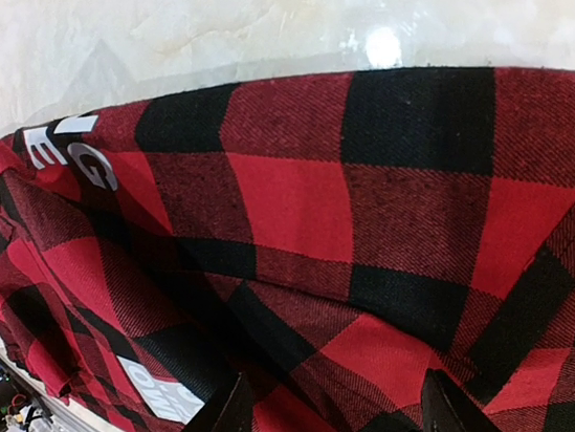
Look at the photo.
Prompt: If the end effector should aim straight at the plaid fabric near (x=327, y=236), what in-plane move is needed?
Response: 3 mm left; 33 mm up

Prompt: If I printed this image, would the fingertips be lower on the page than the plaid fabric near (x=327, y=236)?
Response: yes

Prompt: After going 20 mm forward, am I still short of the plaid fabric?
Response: yes

